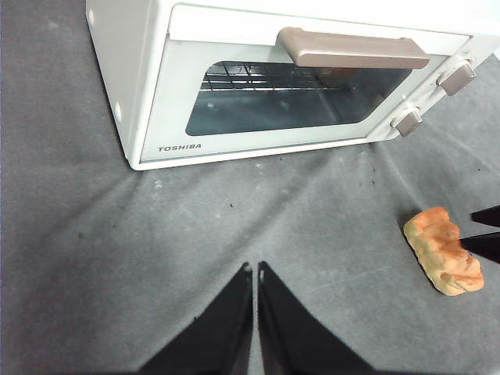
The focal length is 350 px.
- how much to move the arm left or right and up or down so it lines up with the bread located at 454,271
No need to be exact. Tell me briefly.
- Roughly 22 cm to the right and 15 cm down.
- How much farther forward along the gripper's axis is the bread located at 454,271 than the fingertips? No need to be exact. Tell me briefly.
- Looks like 23 cm.
